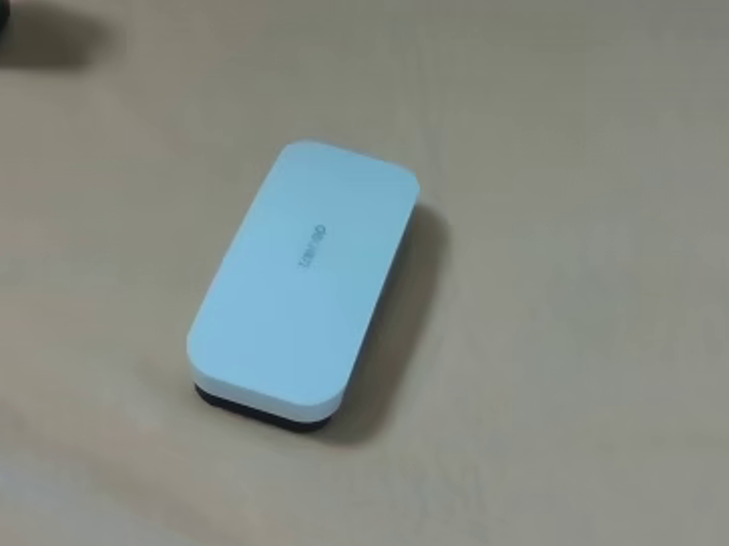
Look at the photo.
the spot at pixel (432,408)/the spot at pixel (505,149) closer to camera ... The spot at pixel (432,408).
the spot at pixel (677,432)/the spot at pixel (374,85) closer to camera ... The spot at pixel (677,432).
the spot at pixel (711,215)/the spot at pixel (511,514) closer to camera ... The spot at pixel (511,514).
